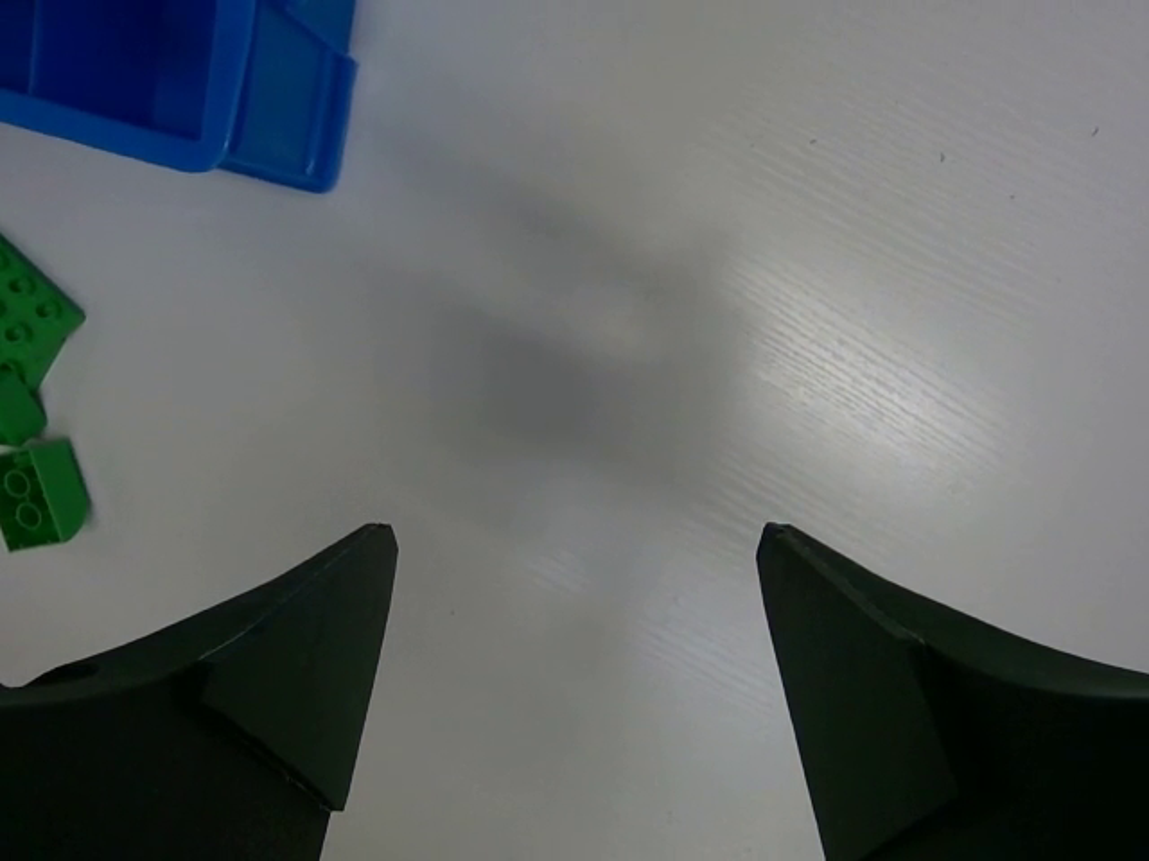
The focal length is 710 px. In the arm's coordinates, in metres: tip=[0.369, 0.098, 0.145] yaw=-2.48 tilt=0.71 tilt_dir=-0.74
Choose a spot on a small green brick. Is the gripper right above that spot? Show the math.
Small green brick: pixel (22, 413)
Spot straight below the gripper: (629, 430)
Error right in the image ≈ -0.285 m
Error up in the image ≈ 0.007 m
Image right, in the arm's axes = (cos(yaw), sin(yaw)) = (cos(-2.48), sin(-2.48)) = (-0.789, -0.614)
Image up, in the arm's axes = (-sin(yaw), cos(yaw)) = (0.614, -0.789)
Move = error right × image right + error up × image up = -0.285 × (-0.789, -0.614) + 0.007 × (0.614, -0.789) = (0.229, 0.169) m
Goal = tip + move = (0.369, 0.098) + (0.229, 0.169) = (0.598, 0.267) m
Distance to move = √(0.229² + 0.169²) = 0.285 m
Lined up (within 0.02 m)? 0.285 ≥ 0.02, so no
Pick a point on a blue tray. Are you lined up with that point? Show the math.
Blue tray: pixel (185, 85)
Spot straight below the gripper: (629, 430)
Error right in the image ≈ -0.186 m
Error up in the image ≈ 0.146 m
Image right, in the arm's axes = (cos(yaw), sin(yaw)) = (cos(-2.48), sin(-2.48)) = (-0.789, -0.614)
Image up, in the arm's axes = (-sin(yaw), cos(yaw)) = (0.614, -0.789)
Move = error right × image right + error up × image up = -0.186 × (-0.789, -0.614) + 0.146 × (0.614, -0.789) = (0.236, -0.001) m
Goal = tip + move = (0.369, 0.098) + (0.236, -0.001) = (0.605, 0.097) m
Distance to move = √(0.236² + (-0.001)²) = 0.236 m
Lined up (within 0.02 m)? 0.236 ≥ 0.02, so no
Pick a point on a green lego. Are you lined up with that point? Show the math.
Green lego: pixel (42, 485)
Spot straight below the gripper: (629, 430)
Error right in the image ≈ -0.271 m
Error up in the image ≈ -0.026 m
Image right, in the arm's axes = (cos(yaw), sin(yaw)) = (cos(-2.48), sin(-2.48)) = (-0.789, -0.614)
Image up, in the arm's axes = (-sin(yaw), cos(yaw)) = (0.614, -0.789)
Move = error right × image right + error up × image up = -0.271 × (-0.789, -0.614) + (-0.026) × (0.614, -0.789) = (0.198, 0.187) m
Goal = tip + move = (0.369, 0.098) + (0.198, 0.187) = (0.567, 0.285) m
Distance to move = √(0.198² + 0.187²) = 0.272 m
Lined up (within 0.02 m)? 0.272 ≥ 0.02, so no
